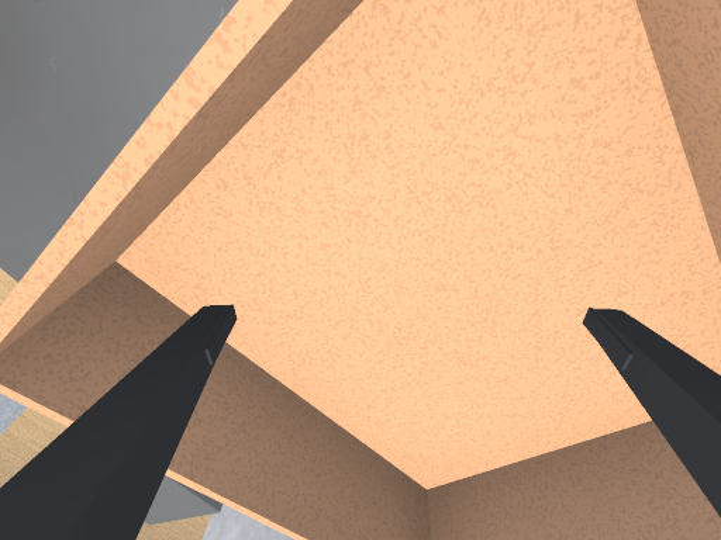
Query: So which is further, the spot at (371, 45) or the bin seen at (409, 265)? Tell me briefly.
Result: Looks like the bin seen at (409, 265).
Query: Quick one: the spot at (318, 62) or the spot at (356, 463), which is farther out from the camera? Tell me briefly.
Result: Farther: the spot at (356, 463)
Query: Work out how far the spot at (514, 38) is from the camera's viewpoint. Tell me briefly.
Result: It's roughly 8.4 centimeters from the lens.
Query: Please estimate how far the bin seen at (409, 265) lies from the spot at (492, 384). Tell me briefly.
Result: It comes to 7.6 centimeters.
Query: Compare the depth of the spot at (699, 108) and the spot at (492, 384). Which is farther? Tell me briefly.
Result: The spot at (492, 384) sits farther back.
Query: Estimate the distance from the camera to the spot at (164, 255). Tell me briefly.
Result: I'd estimate 12.6 centimeters.
